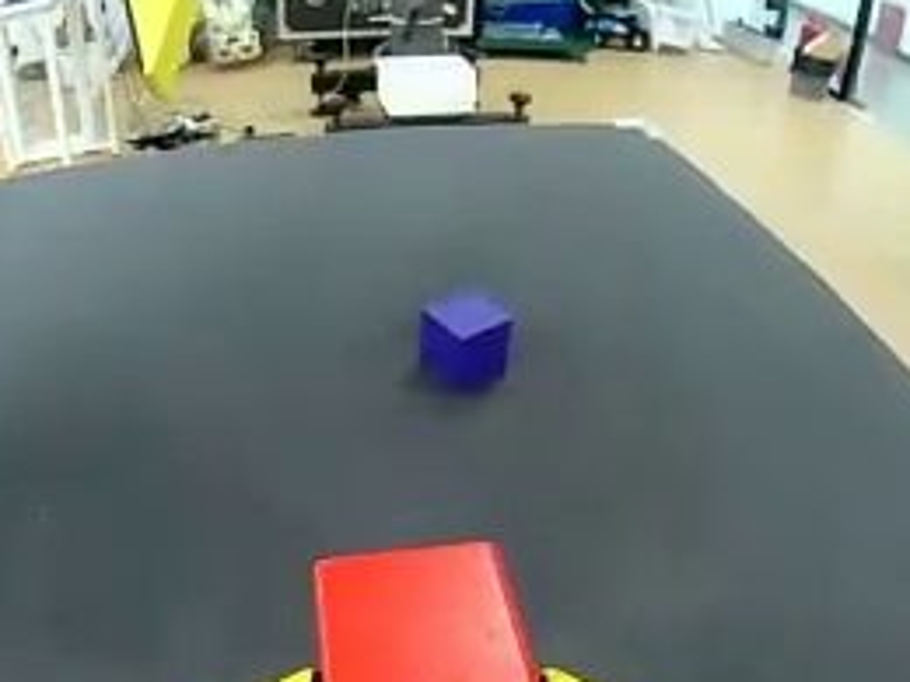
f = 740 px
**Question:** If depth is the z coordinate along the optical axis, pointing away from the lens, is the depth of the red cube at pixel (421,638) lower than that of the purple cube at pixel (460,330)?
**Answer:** yes

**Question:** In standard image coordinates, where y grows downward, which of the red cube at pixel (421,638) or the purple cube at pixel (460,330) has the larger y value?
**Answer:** the red cube

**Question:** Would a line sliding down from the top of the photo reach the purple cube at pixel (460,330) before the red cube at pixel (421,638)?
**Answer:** yes

